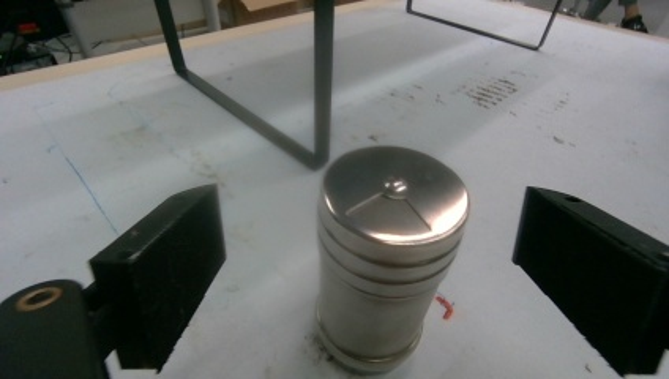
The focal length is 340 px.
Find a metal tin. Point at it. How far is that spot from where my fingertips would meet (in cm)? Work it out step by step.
Where the fingertips would meet: at (364, 212), depth ≈ 11.4 cm
Metal tin: at (393, 201), depth ≈ 8.9 cm
Ahead = object depth - fingertip depth = 8.9 - 11.4 = -2.5 cm
Right of the fingertips ≈ 0.6 cm
Down from the fingertips ≈ -0.5 cm
Total distance = sqrt(ahead^2 + right^2 + down^2) = sqrt((-2.5)^2 + 0.6^2 + (-0.5)^2) = 2.6 cm
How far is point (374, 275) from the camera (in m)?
0.088
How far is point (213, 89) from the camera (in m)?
0.296
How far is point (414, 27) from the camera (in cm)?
45.7
